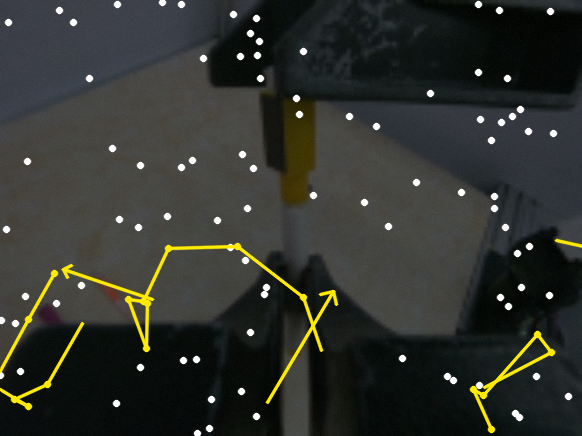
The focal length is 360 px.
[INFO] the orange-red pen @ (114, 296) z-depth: 401 millimeters
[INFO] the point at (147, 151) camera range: 556 millimeters
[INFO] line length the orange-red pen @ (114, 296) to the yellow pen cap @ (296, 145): 380 millimeters
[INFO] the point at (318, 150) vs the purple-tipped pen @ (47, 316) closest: the purple-tipped pen @ (47, 316)
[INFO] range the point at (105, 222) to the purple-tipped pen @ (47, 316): 137 millimeters
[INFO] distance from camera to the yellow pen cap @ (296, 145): 101 millimeters
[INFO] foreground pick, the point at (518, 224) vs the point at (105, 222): the point at (105, 222)
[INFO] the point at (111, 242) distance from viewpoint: 446 millimeters
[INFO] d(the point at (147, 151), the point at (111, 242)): 174 millimeters
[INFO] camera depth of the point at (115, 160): 530 millimeters
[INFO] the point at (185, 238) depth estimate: 477 millimeters
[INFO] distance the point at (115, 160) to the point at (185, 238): 176 millimeters
